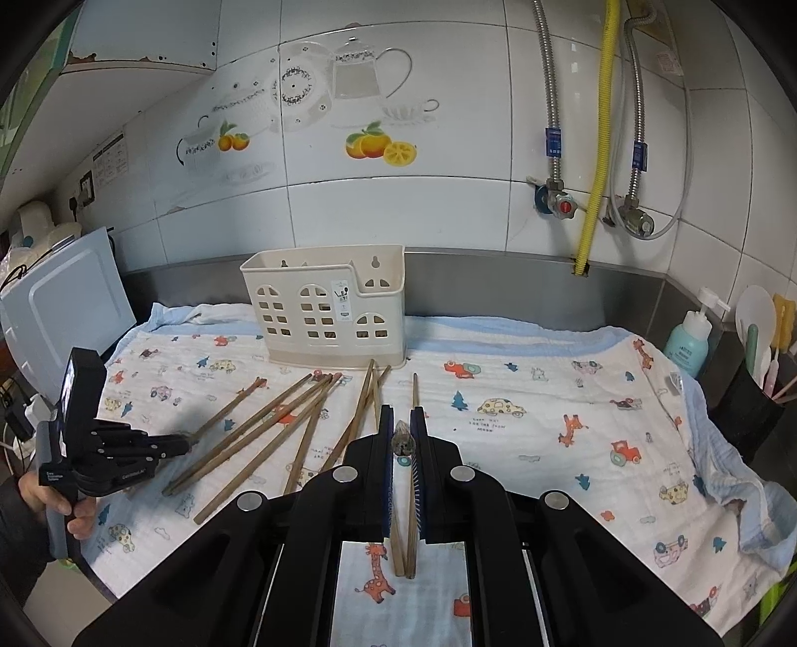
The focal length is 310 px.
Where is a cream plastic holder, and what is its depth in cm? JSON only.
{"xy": [328, 306], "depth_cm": 34.0}
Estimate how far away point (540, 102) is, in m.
0.293
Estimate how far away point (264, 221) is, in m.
0.448
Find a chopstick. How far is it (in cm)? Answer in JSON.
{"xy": [269, 407], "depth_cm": 32.9}
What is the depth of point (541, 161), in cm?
34.3
